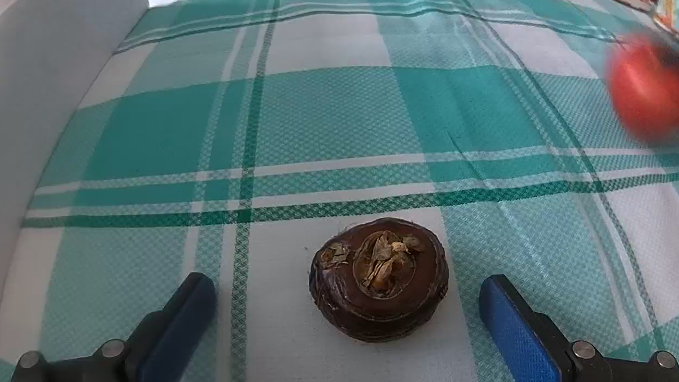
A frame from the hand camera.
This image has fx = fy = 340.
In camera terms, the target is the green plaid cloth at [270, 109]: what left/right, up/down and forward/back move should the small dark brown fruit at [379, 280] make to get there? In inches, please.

left: 1.9, up: 2.6, forward: 3.0

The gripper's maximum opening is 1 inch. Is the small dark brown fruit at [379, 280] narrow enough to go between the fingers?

no

